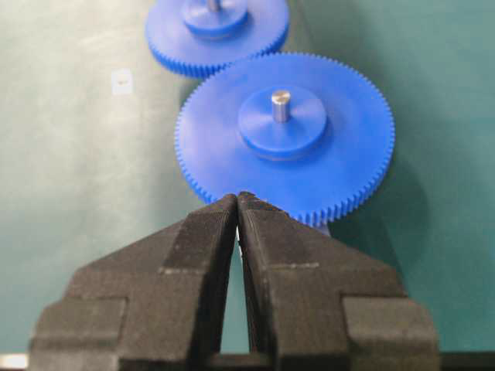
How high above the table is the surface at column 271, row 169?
Approximately 50mm.

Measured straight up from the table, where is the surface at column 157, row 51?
Approximately 53mm.

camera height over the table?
Approximately 318mm.

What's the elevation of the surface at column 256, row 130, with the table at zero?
Approximately 62mm.

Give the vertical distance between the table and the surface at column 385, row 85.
Approximately 0mm.

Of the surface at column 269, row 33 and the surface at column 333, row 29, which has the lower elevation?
The surface at column 333, row 29.

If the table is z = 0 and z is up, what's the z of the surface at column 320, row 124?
Approximately 62mm.

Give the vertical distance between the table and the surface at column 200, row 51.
Approximately 53mm.

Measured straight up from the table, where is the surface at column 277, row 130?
Approximately 62mm.

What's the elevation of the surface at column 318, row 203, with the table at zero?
Approximately 49mm.

